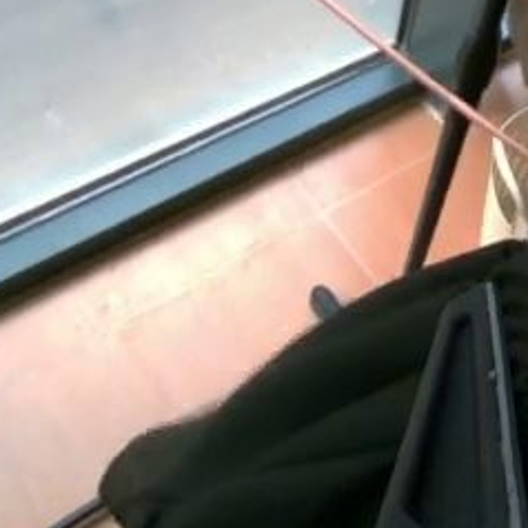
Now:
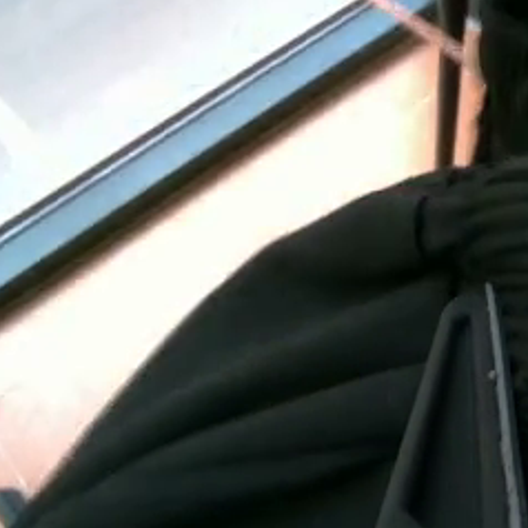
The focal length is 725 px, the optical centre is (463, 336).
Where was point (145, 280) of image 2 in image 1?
[78, 330]
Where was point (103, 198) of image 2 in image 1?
[42, 241]
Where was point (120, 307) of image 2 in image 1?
[47, 356]
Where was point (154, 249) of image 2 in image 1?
[91, 299]
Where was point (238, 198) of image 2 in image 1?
[186, 255]
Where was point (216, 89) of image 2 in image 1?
[175, 145]
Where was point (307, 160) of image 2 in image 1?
[261, 225]
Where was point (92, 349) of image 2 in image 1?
[10, 399]
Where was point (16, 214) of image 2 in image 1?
out of view
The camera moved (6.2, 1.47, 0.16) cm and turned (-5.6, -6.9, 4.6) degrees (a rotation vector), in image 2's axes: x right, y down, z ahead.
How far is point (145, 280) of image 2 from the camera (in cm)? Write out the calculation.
Match in image 1: (78, 330)
Lens distortion: small
With the camera's turn undone = (78, 330) rotated by (5.6, 6.9, -4.6) degrees = (180, 287)
Shift in x = 180 − 145 = 35 px
Pixels from centre = 180 − 463 = -283 px
Depth = (focal length × move right − pixels from centre × move ahead) ÷ shift = (725 × 6.2 − (-283) × 0.16) ÷ 35 = (4495 − (-45.28)) ÷ 35 = 4540.28 ÷ 35 = 129.7 cm
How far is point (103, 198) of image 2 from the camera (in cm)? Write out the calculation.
Match in image 1: (42, 241)
Lens distortion: small
With the camera's turn undone = (42, 241) rotated by (5.6, 6.9, -4.6) degrees = (138, 205)
Shift in x = 138 − 103 = 35 px
Pixels from centre = 138 − 463 = -325 px
Depth = (focal length × move right − pixels from centre × move ahead) ÷ shift = (725 × 6.2 − (-325) × 0.16) ÷ 35 = (4495 − (-52)) ÷ 35 = 4547 ÷ 35 = 129.9 cm
